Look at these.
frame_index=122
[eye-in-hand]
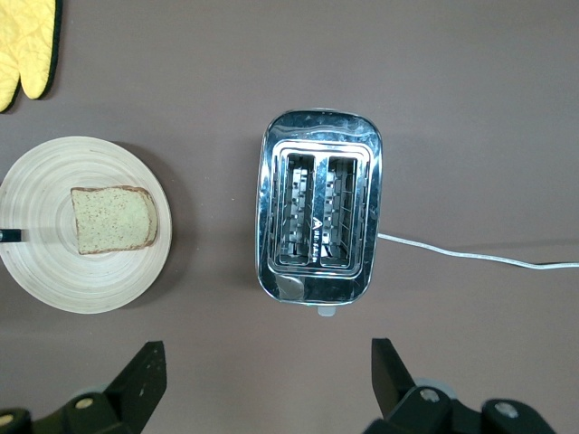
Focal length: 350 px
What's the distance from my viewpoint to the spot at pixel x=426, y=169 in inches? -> 24.1
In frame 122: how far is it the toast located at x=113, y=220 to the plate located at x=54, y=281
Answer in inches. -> 6.2
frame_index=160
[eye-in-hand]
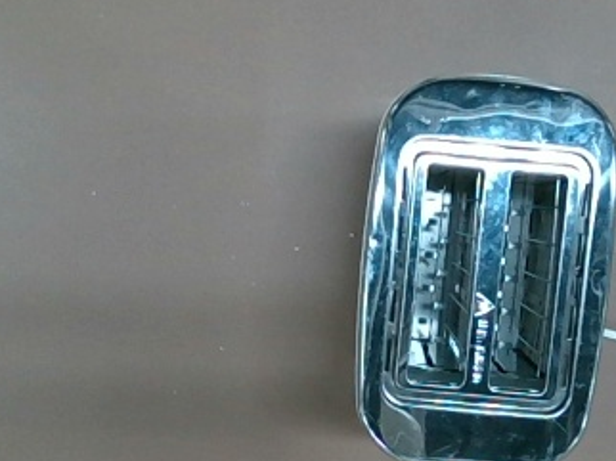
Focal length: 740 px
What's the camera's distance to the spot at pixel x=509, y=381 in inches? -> 18.6
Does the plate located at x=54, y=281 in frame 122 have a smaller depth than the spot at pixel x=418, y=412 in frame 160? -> no
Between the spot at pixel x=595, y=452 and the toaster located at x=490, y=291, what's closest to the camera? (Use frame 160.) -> toaster located at x=490, y=291
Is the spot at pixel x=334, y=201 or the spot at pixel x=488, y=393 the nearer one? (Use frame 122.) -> spot at pixel x=334, y=201
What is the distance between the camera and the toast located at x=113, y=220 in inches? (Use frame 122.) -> 23.4
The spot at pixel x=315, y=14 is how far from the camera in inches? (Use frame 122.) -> 23.2
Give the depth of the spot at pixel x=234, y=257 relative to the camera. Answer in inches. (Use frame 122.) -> 24.9
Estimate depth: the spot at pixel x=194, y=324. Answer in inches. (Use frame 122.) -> 25.4
